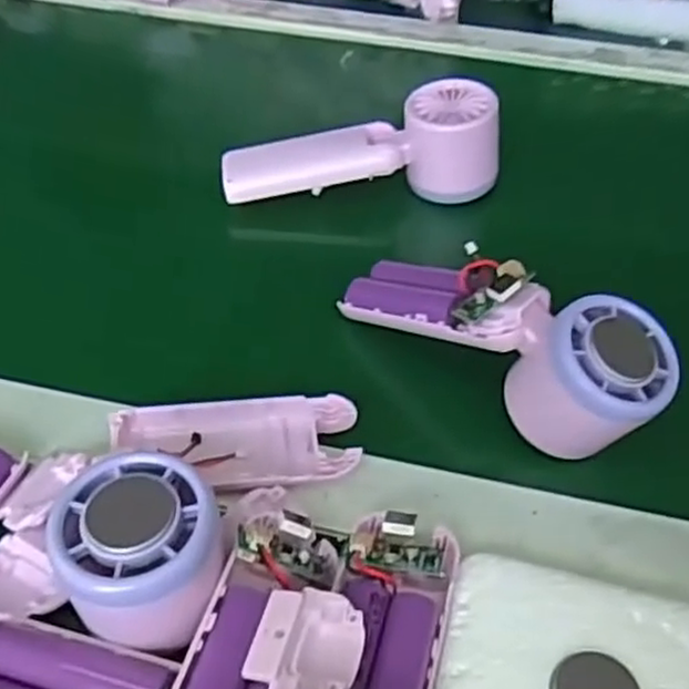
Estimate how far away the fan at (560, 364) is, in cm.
35.7
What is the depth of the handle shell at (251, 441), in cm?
34.1
